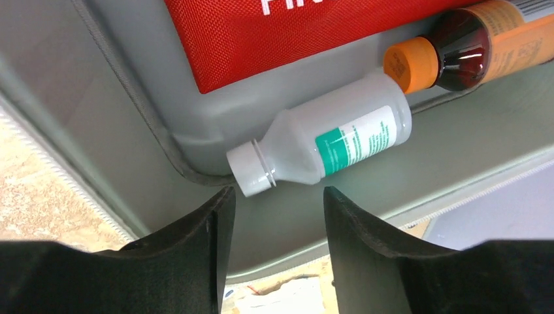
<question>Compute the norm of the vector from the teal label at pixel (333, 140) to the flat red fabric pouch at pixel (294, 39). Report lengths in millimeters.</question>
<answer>Around 54 millimeters.</answer>
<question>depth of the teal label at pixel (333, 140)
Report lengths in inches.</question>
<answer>5.9 inches, roughly.</answer>
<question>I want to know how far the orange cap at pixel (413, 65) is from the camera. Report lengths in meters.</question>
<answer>Close to 0.149 meters.</answer>
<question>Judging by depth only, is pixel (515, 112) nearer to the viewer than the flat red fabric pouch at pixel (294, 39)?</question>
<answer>no</answer>
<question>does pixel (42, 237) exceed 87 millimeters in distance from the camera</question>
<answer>yes</answer>
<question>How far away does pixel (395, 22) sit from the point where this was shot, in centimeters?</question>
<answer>14.9 centimeters from the camera.</answer>
